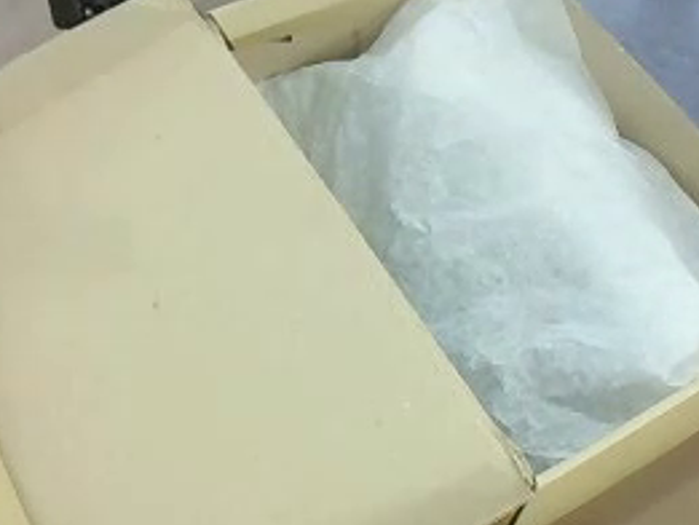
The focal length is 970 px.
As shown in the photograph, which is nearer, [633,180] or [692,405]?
[692,405]

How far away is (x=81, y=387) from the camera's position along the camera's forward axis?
0.458 metres

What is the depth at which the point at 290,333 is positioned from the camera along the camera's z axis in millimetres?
456

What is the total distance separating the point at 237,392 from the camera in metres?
0.446

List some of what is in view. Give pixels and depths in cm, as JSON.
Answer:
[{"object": "lid", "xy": [172, 373], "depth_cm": 45.5}]

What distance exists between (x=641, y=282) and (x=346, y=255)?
14.7 centimetres

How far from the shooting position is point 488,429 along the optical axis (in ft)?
1.373

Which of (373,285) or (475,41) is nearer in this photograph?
(373,285)

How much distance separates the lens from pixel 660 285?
18.44 inches

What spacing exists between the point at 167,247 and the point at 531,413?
0.202 metres

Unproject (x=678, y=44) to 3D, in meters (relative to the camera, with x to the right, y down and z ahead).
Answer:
(0.759, -0.505, 2.122)

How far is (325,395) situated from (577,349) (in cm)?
12.4

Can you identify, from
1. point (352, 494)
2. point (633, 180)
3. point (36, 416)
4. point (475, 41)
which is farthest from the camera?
point (475, 41)

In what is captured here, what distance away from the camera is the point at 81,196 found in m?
0.508

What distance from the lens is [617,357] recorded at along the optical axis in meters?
0.450

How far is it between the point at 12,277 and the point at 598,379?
0.304m

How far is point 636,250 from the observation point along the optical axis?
1.612ft

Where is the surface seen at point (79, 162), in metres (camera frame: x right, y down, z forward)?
(-0.148, -0.056, 0.519)
